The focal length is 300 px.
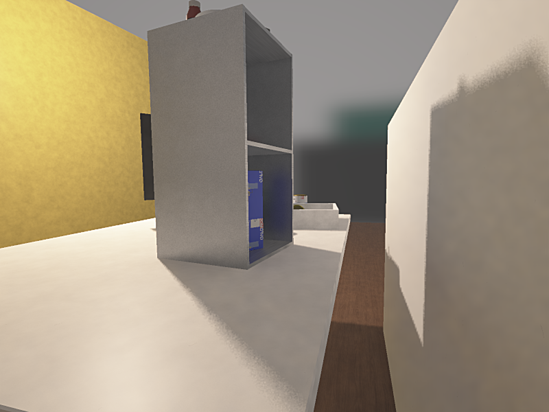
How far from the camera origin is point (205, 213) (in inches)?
26.94

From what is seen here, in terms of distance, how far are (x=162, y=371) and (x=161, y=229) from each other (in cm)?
47.8

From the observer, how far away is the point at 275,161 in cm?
89.3

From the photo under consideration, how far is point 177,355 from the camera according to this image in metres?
0.34

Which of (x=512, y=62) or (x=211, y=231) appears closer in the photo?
(x=512, y=62)

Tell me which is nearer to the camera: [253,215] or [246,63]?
[253,215]

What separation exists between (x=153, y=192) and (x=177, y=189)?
0.63m

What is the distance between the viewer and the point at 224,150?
2.130 ft

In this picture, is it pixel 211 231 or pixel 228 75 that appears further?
pixel 211 231

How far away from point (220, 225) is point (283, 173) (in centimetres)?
29.5

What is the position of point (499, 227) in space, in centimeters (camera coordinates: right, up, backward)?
(23.1, -2.2, -31.1)

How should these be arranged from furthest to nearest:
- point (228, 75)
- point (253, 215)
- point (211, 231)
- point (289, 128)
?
point (289, 128)
point (253, 215)
point (211, 231)
point (228, 75)

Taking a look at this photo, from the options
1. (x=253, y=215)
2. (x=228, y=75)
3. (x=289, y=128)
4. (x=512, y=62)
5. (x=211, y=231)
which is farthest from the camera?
(x=289, y=128)

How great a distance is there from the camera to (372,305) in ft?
6.42

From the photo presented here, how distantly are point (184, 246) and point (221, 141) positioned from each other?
26.3 centimetres

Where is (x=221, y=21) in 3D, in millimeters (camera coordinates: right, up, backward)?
(-110, 380, -626)

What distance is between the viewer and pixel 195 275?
61.5 centimetres

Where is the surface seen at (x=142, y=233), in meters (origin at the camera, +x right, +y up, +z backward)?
(-0.484, -0.099, -1.114)

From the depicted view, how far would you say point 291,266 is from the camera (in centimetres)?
67.6

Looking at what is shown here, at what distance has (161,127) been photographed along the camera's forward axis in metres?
0.72

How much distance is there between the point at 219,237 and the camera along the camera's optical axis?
0.67 m

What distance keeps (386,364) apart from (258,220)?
1.01 meters

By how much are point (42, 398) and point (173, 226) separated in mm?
472
